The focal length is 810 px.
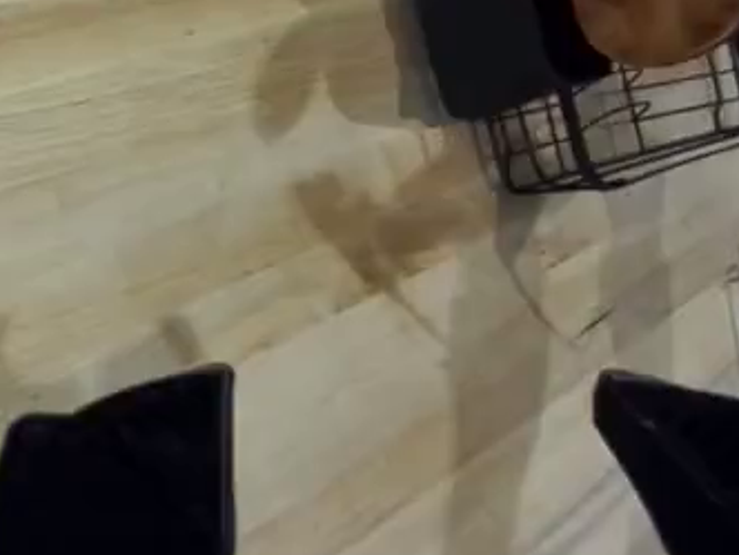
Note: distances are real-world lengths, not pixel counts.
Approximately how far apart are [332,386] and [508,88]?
0.694ft

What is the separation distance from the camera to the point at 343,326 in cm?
52.8

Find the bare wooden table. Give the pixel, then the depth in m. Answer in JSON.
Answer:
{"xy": [90, 203], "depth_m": 0.425}

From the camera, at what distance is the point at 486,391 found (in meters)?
0.606

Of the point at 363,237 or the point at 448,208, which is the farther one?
the point at 448,208

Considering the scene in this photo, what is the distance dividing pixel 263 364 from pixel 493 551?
23.5 centimetres

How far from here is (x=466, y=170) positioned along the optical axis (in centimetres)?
61.9

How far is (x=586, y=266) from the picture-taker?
69.8 centimetres

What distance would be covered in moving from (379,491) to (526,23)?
0.297 m

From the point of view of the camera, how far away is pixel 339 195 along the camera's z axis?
21.21 inches

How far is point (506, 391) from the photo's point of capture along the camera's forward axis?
24.39 inches

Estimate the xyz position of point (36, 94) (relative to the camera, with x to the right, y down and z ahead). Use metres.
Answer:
(-0.176, -0.097, 0.413)

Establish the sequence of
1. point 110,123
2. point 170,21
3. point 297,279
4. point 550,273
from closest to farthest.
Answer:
point 110,123, point 170,21, point 297,279, point 550,273

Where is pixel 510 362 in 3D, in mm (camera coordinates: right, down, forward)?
(103, 64, 627)

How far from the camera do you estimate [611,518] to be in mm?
683

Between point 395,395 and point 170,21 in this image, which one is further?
point 395,395

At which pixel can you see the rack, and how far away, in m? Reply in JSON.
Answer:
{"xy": [622, 123], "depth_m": 0.751}

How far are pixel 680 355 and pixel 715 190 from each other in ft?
0.573

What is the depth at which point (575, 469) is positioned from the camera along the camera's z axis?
0.661 m
